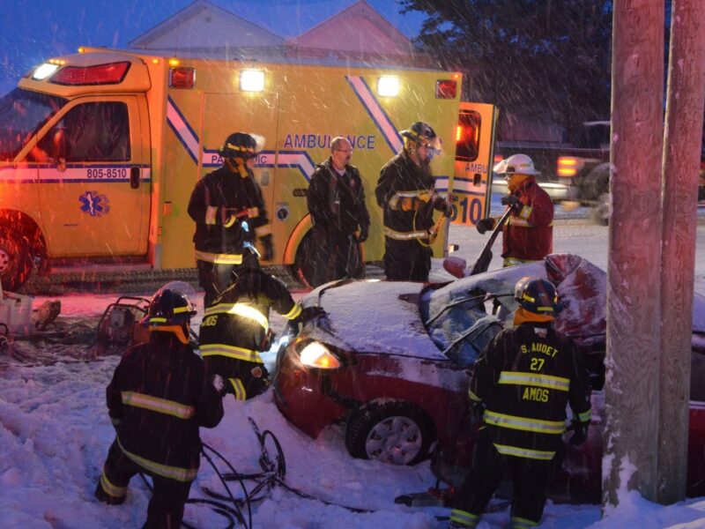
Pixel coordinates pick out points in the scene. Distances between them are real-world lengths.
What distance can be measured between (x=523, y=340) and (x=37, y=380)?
3768 mm

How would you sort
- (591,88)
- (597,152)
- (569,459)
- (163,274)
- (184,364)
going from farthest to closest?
(591,88)
(597,152)
(163,274)
(569,459)
(184,364)

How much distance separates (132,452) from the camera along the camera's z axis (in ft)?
14.8

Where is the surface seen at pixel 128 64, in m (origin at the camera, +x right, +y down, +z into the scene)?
(-2.16, -1.92, 9.71)

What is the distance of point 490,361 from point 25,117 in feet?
20.8

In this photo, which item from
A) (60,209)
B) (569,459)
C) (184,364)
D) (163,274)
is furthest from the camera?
(163,274)

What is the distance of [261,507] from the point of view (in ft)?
17.3

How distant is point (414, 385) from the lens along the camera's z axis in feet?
19.2

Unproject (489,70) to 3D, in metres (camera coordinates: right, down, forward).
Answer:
(3.89, -5.49, 28.58)

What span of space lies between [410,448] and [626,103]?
7.85 ft

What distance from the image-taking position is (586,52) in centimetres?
2764

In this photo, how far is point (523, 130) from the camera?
32406mm

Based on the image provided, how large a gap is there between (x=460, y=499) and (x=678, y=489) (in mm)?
1065

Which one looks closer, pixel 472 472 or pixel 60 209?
pixel 472 472

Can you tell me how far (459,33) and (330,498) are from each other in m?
25.2

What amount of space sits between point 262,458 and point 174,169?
4.69 meters

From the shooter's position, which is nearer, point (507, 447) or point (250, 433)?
point (507, 447)

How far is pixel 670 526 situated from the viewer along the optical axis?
4469mm

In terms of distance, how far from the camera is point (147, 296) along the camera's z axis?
1008 centimetres

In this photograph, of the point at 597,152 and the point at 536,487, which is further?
the point at 597,152

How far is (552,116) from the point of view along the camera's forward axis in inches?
1178

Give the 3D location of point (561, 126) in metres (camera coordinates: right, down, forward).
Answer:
(6.41, -4.22, 30.83)

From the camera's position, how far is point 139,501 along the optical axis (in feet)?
16.6
